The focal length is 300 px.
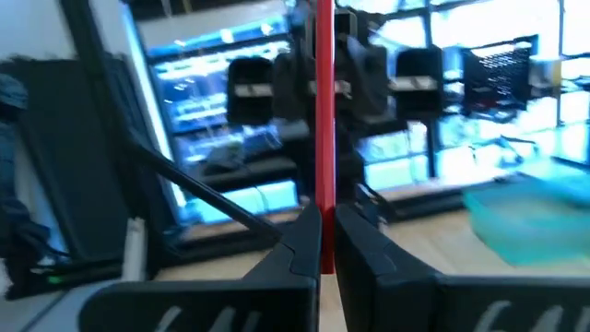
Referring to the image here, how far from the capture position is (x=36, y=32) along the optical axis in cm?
236.9

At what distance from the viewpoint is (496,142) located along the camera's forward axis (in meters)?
3.324

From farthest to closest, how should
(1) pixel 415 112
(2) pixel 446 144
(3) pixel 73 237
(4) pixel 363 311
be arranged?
(2) pixel 446 144 > (3) pixel 73 237 > (1) pixel 415 112 > (4) pixel 363 311

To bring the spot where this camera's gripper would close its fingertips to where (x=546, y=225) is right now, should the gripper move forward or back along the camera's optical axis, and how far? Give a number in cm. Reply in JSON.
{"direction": "forward", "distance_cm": 25.3}

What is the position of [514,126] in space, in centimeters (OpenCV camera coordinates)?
(239.8, -43.9, 330.8)

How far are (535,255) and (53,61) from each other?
313.3 cm

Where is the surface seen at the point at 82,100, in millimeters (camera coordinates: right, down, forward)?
(-1788, -533, 2422)

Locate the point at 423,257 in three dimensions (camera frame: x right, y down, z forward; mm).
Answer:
(182, 136, 441)

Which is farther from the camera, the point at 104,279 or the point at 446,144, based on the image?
the point at 446,144

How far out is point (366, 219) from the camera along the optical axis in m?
0.545

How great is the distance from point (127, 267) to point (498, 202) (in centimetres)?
60.6

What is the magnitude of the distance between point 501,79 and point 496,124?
159.1 cm

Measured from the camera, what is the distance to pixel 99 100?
1.518 ft

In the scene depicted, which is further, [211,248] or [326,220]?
[211,248]

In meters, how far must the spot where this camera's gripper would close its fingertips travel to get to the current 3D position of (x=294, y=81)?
0.164

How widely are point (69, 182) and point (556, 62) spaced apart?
3.855 meters

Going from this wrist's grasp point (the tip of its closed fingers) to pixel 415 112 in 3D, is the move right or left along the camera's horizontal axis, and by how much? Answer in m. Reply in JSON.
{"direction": "right", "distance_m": 0.086}

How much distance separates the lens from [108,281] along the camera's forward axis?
0.530 m

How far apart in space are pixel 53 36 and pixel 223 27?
143.3cm

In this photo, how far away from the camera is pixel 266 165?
0.907 m

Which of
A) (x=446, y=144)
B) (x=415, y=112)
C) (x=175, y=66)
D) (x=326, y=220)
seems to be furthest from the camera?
(x=446, y=144)

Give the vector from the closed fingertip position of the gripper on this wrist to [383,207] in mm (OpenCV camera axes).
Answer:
(152, 62, 479)

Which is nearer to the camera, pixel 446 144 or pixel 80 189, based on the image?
pixel 80 189

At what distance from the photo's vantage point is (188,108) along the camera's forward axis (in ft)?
10.619

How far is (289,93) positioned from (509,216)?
446 millimetres

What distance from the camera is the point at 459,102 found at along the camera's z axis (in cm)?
204.7

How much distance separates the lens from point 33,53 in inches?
92.67
